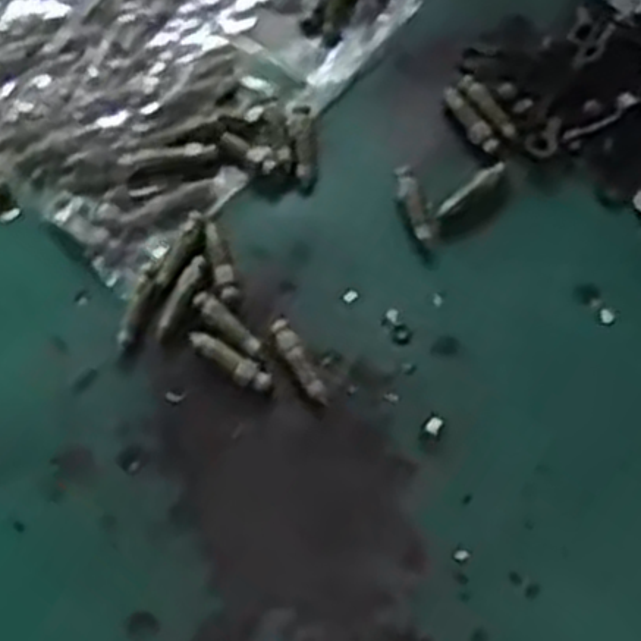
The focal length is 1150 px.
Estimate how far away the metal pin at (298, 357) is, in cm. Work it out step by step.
Edges: (273, 322), (325, 405)
Physical size ≈ 3.1 cm
Size in pixels = sqrt((325 - 273)^2 + (405 - 322)^2) = 98 px
Distance = focal length * physical size / size in pixels = 1150 * 3.1 / 98 = 36.4 cm
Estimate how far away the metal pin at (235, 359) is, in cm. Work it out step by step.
Edges: (189, 336), (273, 389)
Physical size ≈ 3.1 cm
Size in pixels = sqrt((273 - 189)^2 + (389 - 336)^2) = 99 px
Distance = focal length * physical size / size in pixels = 1150 * 3.1 / 99 = 36.0 cm
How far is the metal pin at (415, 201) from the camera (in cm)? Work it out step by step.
Edges: (398, 168), (428, 245)
Physical size ≈ 2.7 cm
Size in pixels = sqrt((428 - 398)^2 + (245 - 168)^2) = 83 px
Distance = focal length * physical size / size in pixels = 1150 * 2.7 / 83 = 37.4 cm
